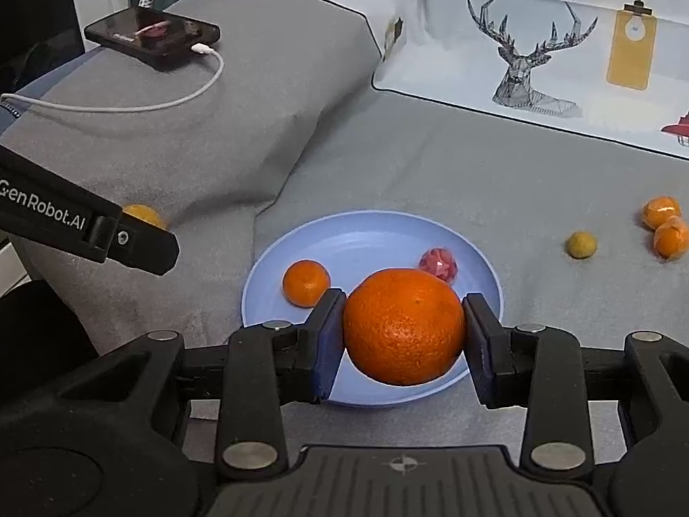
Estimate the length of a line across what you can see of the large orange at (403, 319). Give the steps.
Actual size ≈ 3.0 cm
Opposite edges: (403, 268), (403, 385)
Apparent size = 385 − 268 = 117 px
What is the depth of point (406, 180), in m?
0.552
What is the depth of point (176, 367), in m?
0.083
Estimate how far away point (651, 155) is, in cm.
59.1
